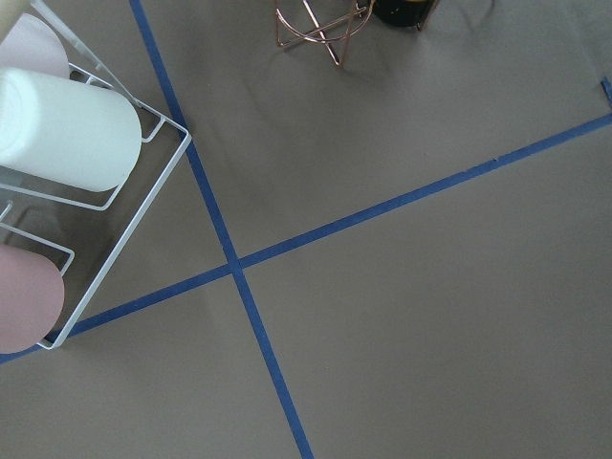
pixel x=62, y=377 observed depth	0.391 m
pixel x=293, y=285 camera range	0.406 m
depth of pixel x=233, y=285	0.404 m
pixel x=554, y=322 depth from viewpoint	0.411 m
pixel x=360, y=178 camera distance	0.418 m
